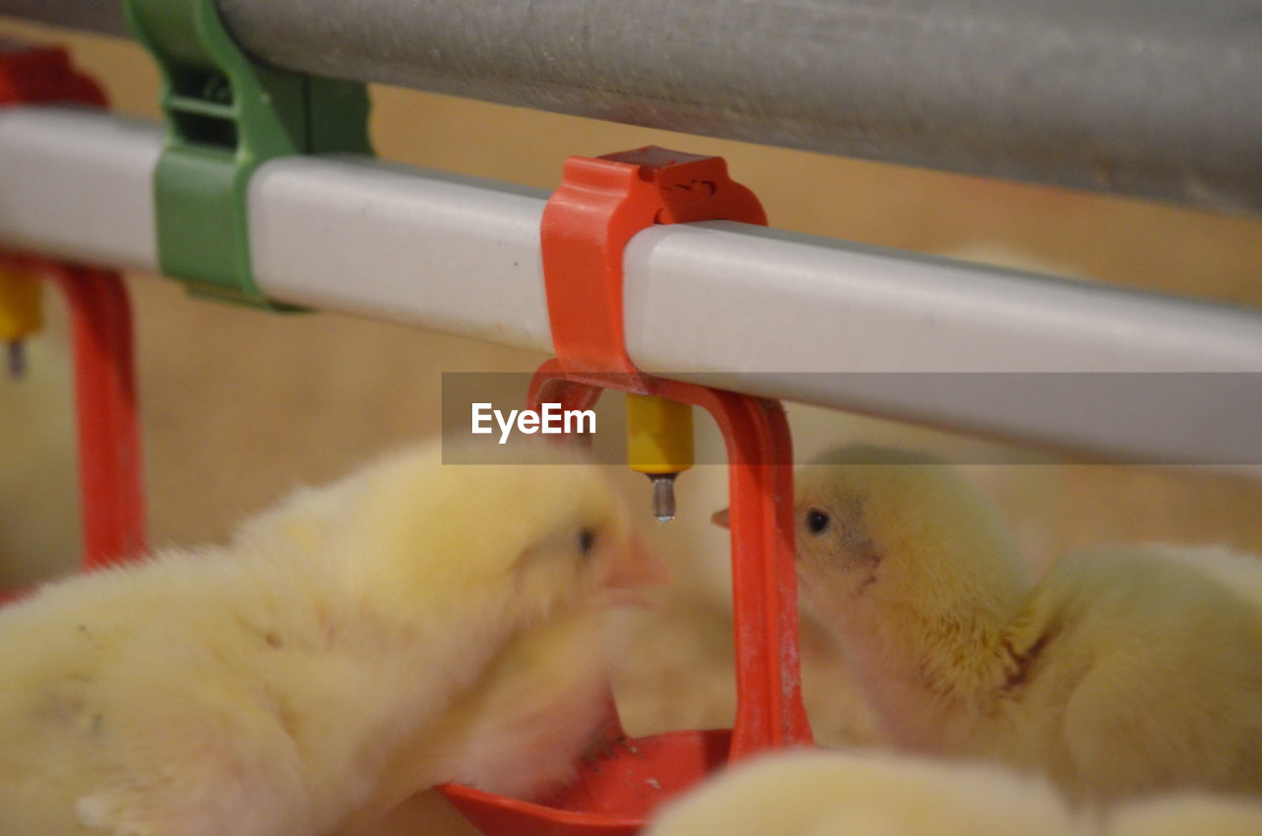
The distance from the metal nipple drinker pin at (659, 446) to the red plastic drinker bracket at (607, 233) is 46 millimeters.
